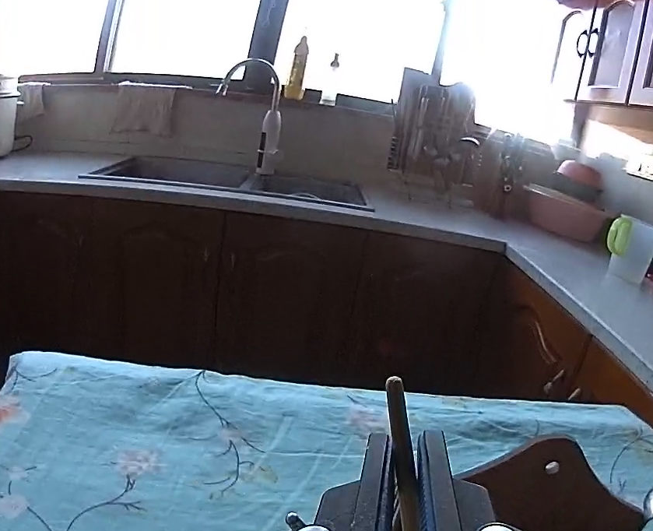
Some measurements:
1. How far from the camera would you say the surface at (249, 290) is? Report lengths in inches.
about 47.8 in
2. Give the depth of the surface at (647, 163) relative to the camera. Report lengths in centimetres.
about 133.9 cm
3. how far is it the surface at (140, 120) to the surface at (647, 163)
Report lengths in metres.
about 1.749 m
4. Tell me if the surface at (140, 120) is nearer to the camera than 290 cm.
yep
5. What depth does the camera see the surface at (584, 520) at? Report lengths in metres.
about 0.179 m
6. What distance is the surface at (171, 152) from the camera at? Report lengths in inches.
about 63.4 in
